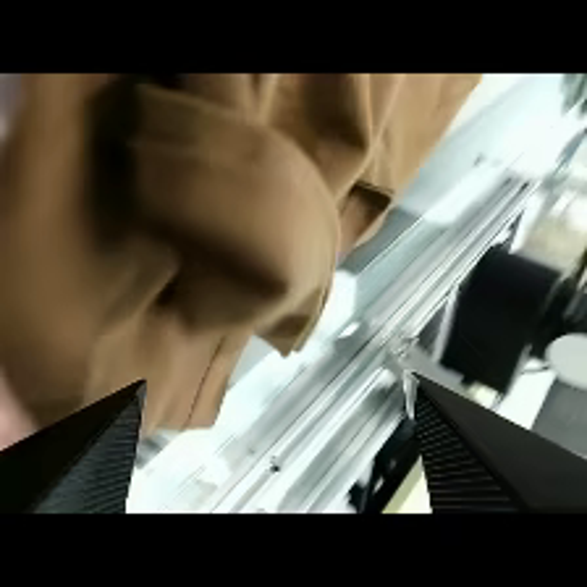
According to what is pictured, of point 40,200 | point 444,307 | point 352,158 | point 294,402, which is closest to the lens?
point 40,200

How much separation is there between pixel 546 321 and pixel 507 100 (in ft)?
0.639

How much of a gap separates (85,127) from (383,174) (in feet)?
0.732

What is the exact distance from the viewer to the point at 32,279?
17.3 centimetres

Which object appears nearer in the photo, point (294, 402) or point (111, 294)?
point (111, 294)

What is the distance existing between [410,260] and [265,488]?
20.3 cm

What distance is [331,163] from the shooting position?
28.1 cm

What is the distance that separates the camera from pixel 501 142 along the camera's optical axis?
0.568 m

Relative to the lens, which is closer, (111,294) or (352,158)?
(111,294)

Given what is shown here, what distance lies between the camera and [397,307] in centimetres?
49.2

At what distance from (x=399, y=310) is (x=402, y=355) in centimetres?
4.1

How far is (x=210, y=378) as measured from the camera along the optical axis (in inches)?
10.90

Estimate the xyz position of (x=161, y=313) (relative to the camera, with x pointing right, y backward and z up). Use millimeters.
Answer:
(-40, -226, -3)

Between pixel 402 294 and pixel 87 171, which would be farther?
pixel 402 294

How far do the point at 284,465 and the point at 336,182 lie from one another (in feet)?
0.643

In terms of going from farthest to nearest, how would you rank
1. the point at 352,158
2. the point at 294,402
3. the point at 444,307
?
the point at 444,307 > the point at 294,402 > the point at 352,158

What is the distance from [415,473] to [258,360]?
1.600 feet

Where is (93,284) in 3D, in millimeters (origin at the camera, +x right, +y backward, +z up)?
(-55, -192, 6)

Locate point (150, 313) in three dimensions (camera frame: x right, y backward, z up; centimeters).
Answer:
(-4.4, -22.4, -0.3)

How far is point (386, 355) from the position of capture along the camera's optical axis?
47.3cm

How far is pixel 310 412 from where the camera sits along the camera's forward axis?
1.384ft

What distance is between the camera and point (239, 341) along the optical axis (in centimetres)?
27.7

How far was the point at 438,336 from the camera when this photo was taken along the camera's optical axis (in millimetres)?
593
